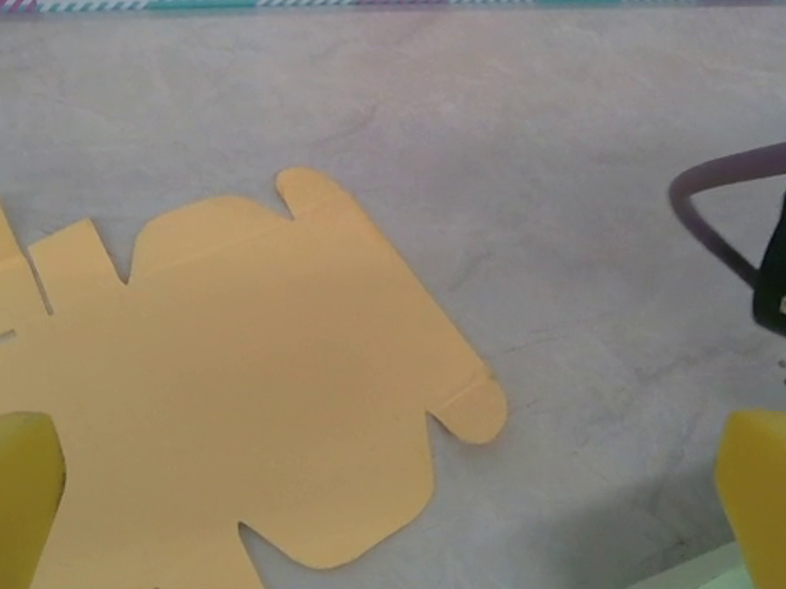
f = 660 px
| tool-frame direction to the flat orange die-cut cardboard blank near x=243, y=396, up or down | Down |
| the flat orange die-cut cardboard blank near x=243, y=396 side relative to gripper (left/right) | Left |
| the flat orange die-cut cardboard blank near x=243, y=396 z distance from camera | 32.1 centimeters |
